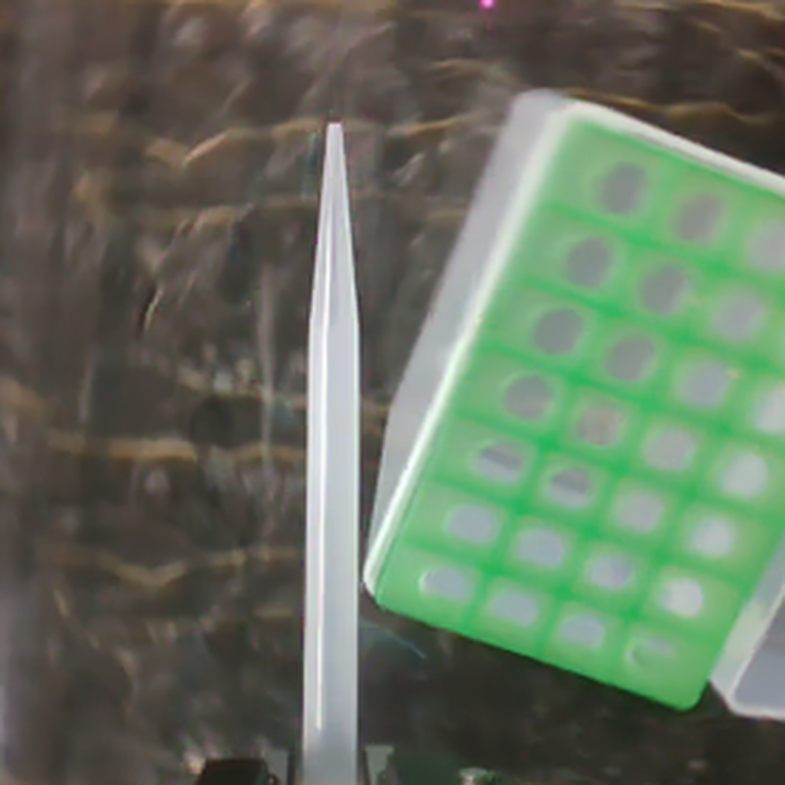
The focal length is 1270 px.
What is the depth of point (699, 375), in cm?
28.2
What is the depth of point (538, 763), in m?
0.47
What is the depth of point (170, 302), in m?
0.42
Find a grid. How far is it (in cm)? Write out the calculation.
Location: (699, 299)
Opposite edges: (558, 664), (744, 178)
Span in pixels = √((744 − 558)² + (664 − 178)²) = 520 px
Actual span ≈ 11.9 cm
Depth = focal length × actual span ÷ span in pixels = 1270 × 11.9 ÷ 520 = 29.1 cm
